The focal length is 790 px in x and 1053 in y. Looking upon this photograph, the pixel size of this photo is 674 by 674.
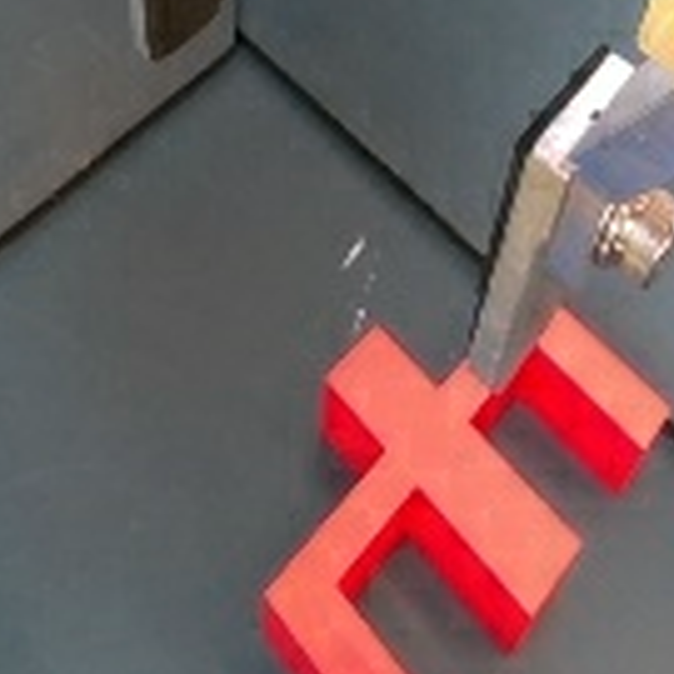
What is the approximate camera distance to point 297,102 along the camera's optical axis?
424 mm

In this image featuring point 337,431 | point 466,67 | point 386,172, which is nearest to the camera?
point 337,431

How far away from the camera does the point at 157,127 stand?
408mm

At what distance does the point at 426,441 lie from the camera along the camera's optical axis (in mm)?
299

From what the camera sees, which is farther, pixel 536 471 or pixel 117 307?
pixel 117 307

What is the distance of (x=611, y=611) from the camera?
307 mm

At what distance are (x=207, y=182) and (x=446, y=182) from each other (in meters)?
0.119

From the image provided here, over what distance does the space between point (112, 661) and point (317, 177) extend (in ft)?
0.668

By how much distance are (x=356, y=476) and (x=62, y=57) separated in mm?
210

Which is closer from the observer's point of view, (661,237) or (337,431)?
(661,237)

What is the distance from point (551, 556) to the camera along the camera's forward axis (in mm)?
282

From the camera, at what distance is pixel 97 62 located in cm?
38.4

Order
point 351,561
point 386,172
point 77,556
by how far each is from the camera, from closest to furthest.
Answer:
point 351,561, point 77,556, point 386,172

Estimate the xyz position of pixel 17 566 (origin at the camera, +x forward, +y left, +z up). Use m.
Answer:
(0.295, 0.124, -0.067)

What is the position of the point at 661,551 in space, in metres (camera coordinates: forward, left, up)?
(0.320, -0.128, -0.064)

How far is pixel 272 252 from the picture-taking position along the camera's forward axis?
375 mm

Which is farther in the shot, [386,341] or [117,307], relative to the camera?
[117,307]

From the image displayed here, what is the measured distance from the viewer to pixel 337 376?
1.016ft

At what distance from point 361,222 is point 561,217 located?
0.269 m

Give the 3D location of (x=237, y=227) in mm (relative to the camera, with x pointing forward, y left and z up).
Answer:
(381, 49, 40)

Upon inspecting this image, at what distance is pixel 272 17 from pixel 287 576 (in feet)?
0.828

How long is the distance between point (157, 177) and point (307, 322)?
0.335 feet

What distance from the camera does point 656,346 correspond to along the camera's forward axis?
343 millimetres
